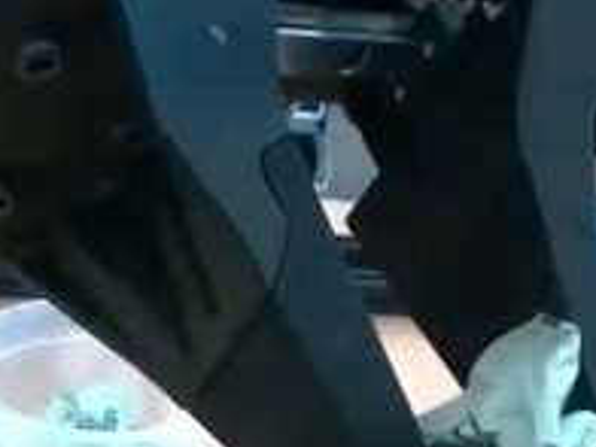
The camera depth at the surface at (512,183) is 13.7 centimeters.
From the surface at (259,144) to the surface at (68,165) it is 3.0 centimeters.
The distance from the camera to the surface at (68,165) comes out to 12.8 centimeters.
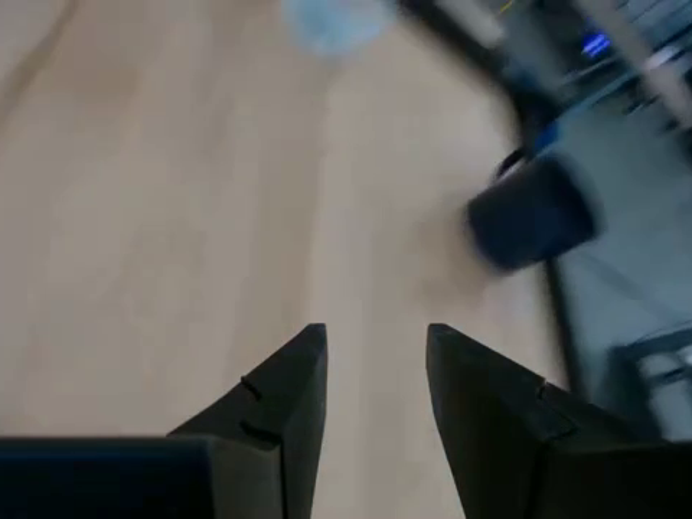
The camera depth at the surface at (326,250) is 32.5 centimeters.
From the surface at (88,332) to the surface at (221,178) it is 12.5 centimeters.
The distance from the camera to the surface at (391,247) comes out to 37.2 centimeters.
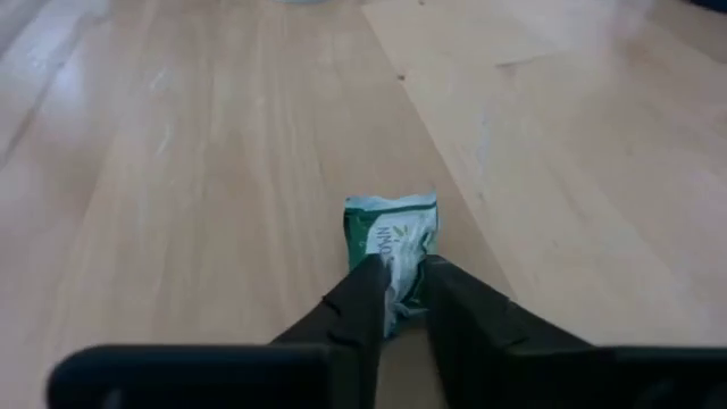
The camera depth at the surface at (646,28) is 18.6 centimeters.
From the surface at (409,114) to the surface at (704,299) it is 11.5 centimeters.
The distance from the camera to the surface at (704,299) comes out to 9.9 centimeters.
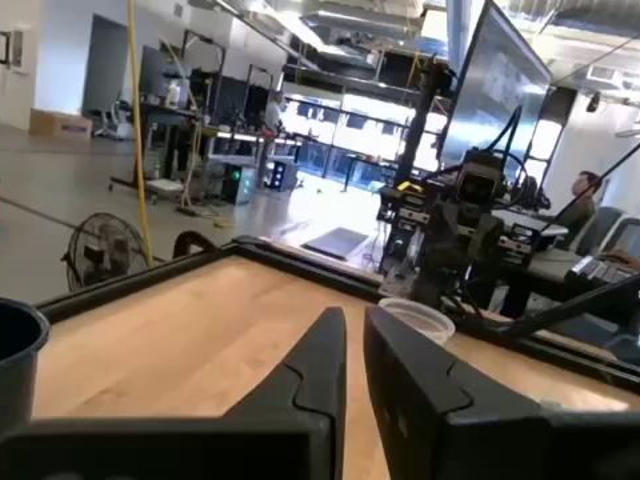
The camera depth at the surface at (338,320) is 9.6 centimeters.
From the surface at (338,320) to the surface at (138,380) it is 37.3 centimeters.
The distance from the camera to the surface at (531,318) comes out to 72.4 centimeters.
